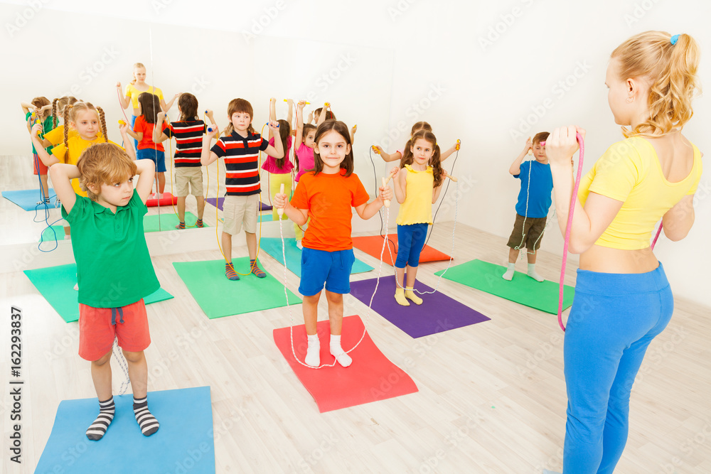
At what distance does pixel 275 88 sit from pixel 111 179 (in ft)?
8.40

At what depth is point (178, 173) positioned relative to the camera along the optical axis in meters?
3.75

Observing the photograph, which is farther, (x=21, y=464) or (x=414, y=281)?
(x=414, y=281)

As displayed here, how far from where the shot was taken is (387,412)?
2117 mm

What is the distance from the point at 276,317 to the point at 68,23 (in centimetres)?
250

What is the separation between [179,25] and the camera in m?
3.56

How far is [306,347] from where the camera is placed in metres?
2.59

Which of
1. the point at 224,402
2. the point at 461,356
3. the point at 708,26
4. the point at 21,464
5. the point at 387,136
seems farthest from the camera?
the point at 387,136

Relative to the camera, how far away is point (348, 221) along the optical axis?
2.30 meters

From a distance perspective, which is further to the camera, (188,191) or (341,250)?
(188,191)

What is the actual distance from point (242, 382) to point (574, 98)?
3.91 meters

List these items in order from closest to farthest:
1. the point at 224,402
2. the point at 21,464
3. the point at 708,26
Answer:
the point at 21,464
the point at 224,402
the point at 708,26

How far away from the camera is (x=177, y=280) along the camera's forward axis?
3471 millimetres

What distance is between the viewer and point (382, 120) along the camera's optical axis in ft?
15.8

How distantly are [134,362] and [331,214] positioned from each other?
1.08 m

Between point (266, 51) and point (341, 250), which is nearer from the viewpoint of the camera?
point (341, 250)

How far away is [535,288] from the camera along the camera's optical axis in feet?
12.1

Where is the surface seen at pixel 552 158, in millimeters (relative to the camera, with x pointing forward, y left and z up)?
(1147, -502, 202)

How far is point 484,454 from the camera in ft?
6.22

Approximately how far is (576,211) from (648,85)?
1.25 feet

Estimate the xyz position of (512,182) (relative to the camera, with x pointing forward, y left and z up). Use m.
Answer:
(4.93, -1.73, 0.59)

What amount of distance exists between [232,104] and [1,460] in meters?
2.66

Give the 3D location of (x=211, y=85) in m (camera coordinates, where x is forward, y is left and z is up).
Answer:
(3.65, 1.17, 1.23)
